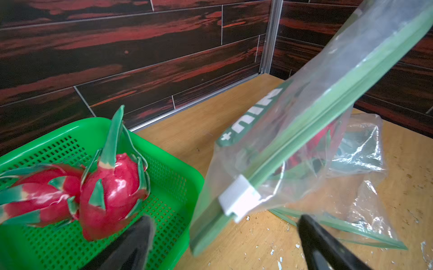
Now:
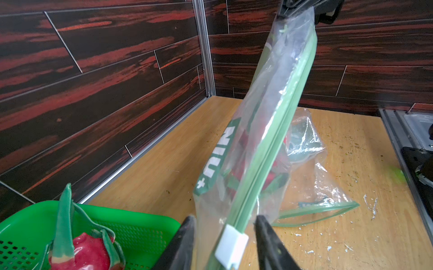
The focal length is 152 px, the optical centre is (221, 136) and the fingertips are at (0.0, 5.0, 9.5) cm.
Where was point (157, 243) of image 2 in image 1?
[179, 187]
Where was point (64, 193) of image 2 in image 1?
[118, 112]
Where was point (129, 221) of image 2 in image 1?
[161, 159]
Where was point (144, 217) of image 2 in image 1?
[174, 160]
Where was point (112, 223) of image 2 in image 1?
[147, 155]
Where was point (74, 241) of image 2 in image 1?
[117, 156]
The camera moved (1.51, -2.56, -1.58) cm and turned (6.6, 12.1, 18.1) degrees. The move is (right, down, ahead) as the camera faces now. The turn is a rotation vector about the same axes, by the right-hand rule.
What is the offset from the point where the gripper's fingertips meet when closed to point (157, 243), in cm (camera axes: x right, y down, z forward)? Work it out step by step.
In image 1: (179, 187)
Lens distortion: small, but non-square pixels can throw off triangulation
Depth ~ 26.2 cm
Right of the camera ~ -11.2 cm
Down from the camera ~ 17.3 cm
Offset = (right, down, depth) - fingertips = (-11.2, 17.3, 26.2) - (0.0, 5.0, 9.5) = (-11.2, 12.3, 16.7) cm
Between the fingers? no
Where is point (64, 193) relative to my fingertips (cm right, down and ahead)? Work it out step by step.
In image 1: (118, 112)
Lens distortion: small, but non-square pixels can throw off triangulation
Depth ~ 20.6 cm
Right of the camera ~ -21.4 cm
Down from the camera ~ 7.2 cm
Offset = (right, down, depth) - fingertips = (-21.4, 7.2, 20.6) - (0.0, 5.0, 9.5) = (-21.4, 2.2, 11.1) cm
Between the fingers? no
